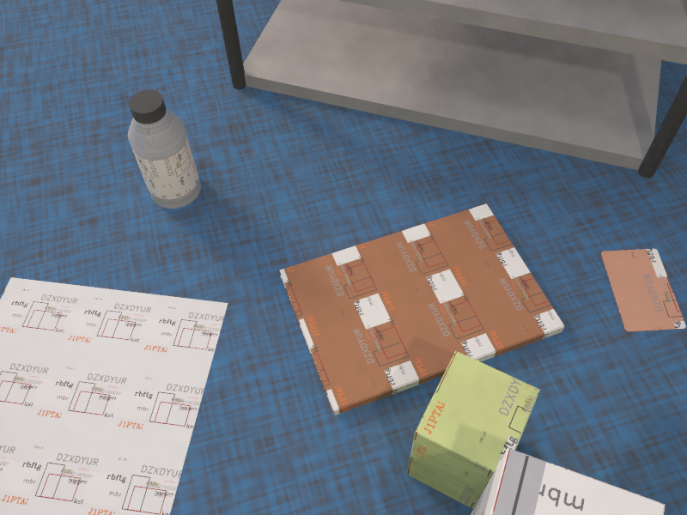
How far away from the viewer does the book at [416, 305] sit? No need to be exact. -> 61 centimeters
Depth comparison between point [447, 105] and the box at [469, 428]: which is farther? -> point [447, 105]
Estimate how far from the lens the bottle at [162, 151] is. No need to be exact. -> 62 centimeters
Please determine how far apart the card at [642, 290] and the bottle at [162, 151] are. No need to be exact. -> 46 centimeters
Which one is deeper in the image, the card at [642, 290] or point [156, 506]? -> the card at [642, 290]
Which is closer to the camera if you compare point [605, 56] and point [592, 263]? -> point [592, 263]
